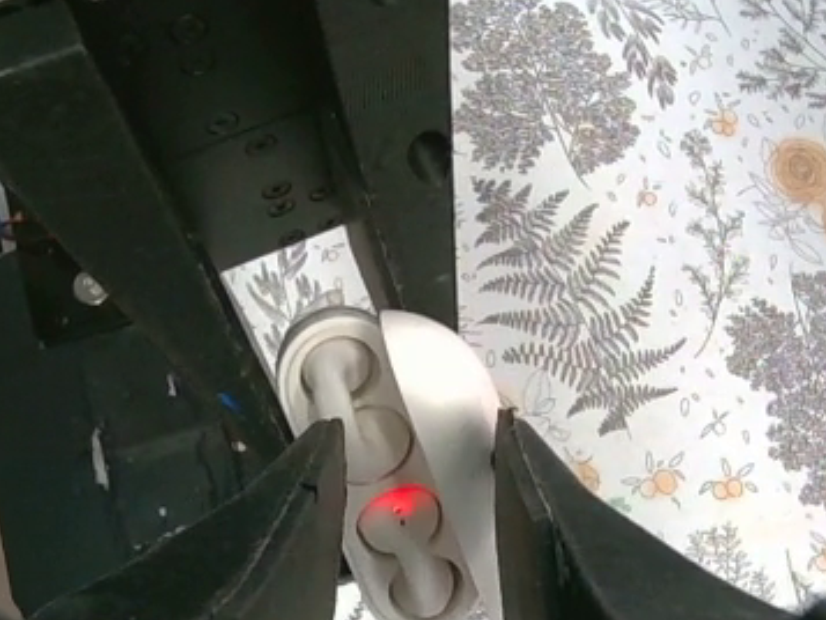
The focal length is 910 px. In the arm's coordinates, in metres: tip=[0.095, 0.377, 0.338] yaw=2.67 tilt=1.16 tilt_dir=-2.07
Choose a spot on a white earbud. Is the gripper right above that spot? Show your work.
White earbud: pixel (403, 519)
Spot straight below the gripper: (417, 442)
Error right in the picture: about -0.002 m
Error up in the picture: about -0.012 m
Picture right, in the arm's axes = (cos(yaw), sin(yaw)) = (cos(2.67), sin(2.67)) = (-0.891, 0.454)
Picture up, in the arm's axes = (-sin(yaw), cos(yaw)) = (-0.454, -0.891)
Move = error right * picture right + error up * picture up = -0.002 * (-0.891, 0.454) + (-0.012) * (-0.454, -0.891) = (0.007, 0.010) m
Goal = tip + move = (0.095, 0.377) + (0.007, 0.010) = (0.102, 0.387) m
Length of the move = sqrt(0.007^2 + 0.010^2) = 0.012 m
Lined up (within 0.02 m)? 0.012 < 0.02, so yes
